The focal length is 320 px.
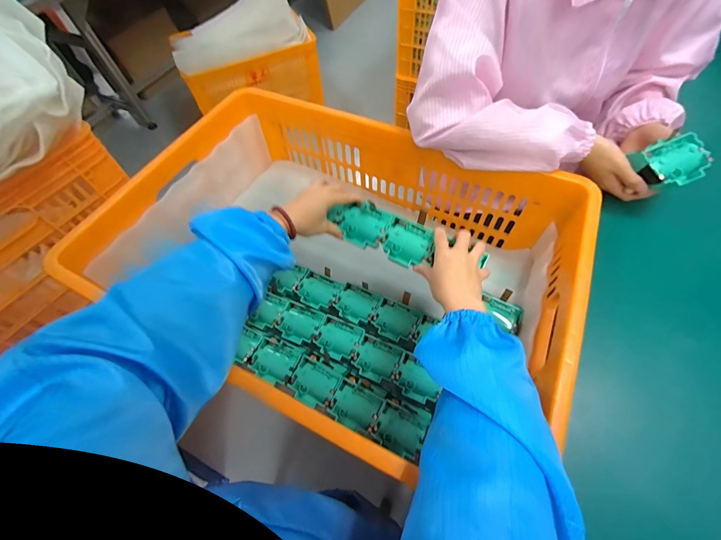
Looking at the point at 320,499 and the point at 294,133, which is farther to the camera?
the point at 294,133

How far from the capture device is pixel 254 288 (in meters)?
0.38

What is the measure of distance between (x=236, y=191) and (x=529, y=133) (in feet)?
1.85

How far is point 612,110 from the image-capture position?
58.4 cm

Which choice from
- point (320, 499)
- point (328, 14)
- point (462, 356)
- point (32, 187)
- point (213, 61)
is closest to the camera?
point (462, 356)

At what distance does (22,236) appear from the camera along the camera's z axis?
0.58 meters

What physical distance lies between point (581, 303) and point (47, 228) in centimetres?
89.9

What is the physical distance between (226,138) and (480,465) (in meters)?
0.66

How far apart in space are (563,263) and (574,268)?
49 millimetres

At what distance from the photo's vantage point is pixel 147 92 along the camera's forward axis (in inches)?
76.61

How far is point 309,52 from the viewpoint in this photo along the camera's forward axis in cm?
149.1

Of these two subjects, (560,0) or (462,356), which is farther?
(560,0)

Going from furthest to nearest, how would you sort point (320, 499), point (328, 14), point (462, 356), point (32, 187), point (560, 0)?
point (328, 14), point (32, 187), point (560, 0), point (320, 499), point (462, 356)

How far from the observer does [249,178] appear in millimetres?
709

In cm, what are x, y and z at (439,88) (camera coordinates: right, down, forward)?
(11.1, -25.3, 44.5)

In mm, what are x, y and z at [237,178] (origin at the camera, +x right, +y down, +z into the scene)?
(-263, -196, 680)

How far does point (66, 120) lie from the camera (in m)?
0.52

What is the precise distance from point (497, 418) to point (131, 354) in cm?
30.2

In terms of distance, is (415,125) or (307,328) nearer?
(415,125)

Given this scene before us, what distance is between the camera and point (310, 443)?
1.02 metres

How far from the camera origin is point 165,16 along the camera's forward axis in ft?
6.01

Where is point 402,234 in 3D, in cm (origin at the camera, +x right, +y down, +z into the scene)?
(6.3, -5.3, 47.2)

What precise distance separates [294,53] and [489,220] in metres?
1.38
